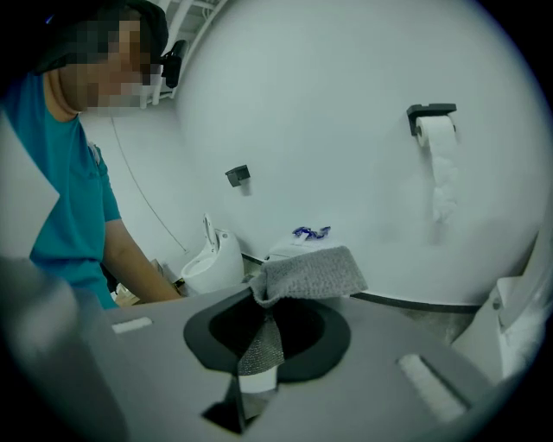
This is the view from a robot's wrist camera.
(1) Does the gap between the lens and pixel (x=289, y=123) exceed 0.96m?
Solution: no
(2) Pixel (x=273, y=250) nearer to the lens than pixel (x=241, y=237)?
Solution: yes
(3) Is it more than 1.3m from the camera to pixel (x=237, y=105)?
Solution: no
(4) What's the range from the camera to pixel (x=171, y=186)?
Solution: 1.43m
